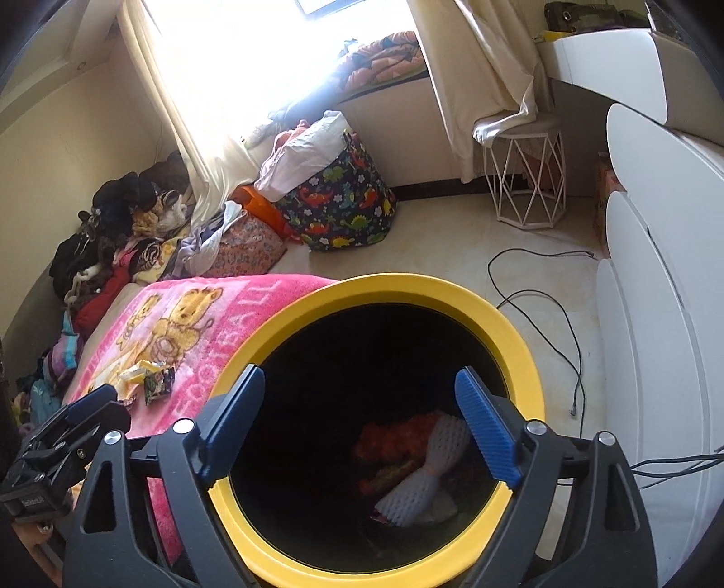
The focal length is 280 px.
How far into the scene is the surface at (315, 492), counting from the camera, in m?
Around 0.258 meters.

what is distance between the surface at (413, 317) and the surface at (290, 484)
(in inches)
About 8.5 inches.

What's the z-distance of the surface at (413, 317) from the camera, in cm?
Estimated at 25.2 centimeters.

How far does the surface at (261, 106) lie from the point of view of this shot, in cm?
153.2 centimeters.

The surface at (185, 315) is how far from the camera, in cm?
Its depth is about 43.4 centimeters.

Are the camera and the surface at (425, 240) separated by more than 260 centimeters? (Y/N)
N.

